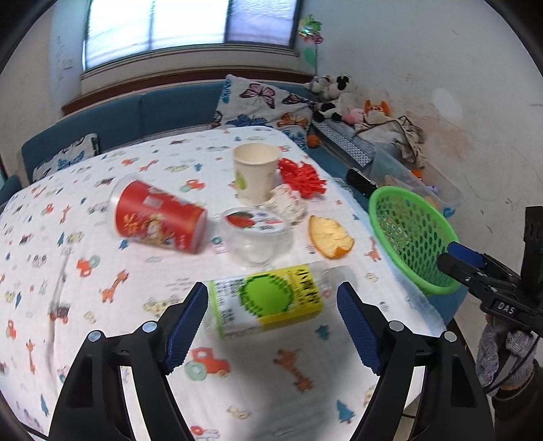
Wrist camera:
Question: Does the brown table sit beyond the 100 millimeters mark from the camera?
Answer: I don't see any brown table in this image.

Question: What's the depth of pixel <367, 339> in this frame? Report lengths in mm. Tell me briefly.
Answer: About 73 millimeters from the camera.

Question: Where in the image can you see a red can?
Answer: <160, 222>

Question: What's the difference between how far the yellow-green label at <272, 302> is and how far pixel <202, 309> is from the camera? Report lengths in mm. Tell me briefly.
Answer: I'd say 76 millimeters.

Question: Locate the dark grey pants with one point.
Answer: I don't see any dark grey pants in this image.

